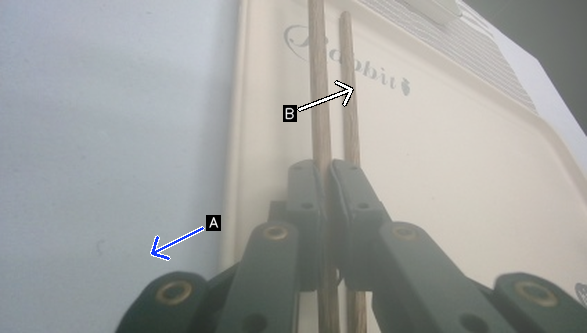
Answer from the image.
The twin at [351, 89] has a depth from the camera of seventeen centimetres.
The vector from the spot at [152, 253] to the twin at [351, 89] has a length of thirteen centimetres.
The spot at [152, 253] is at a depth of nine centimetres.
